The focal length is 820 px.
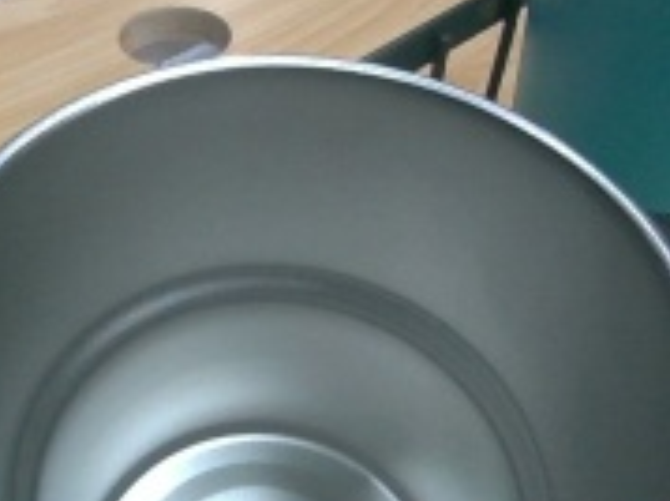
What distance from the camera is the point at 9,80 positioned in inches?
12.52

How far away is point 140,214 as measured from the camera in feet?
0.329

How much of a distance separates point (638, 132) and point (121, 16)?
0.888 ft

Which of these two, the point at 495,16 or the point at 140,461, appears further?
the point at 495,16

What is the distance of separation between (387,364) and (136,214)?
0.142ft

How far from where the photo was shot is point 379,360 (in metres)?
0.120

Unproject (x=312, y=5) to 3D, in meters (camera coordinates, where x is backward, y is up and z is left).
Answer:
(-0.378, 0.114, 0.011)

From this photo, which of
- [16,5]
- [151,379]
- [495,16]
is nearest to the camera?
[151,379]

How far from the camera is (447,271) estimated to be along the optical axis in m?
0.108

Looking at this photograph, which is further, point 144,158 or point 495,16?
point 495,16

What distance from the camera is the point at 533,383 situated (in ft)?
0.339

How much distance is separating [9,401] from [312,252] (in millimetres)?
45

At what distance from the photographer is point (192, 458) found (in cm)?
12.4

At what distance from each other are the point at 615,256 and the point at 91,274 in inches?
2.38

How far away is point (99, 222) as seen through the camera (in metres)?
0.097

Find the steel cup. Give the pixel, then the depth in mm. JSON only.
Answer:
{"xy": [301, 394], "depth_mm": 125}

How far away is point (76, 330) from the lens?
3.93 inches

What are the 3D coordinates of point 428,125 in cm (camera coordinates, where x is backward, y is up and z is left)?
(-9.9, 1.5, -1.1)
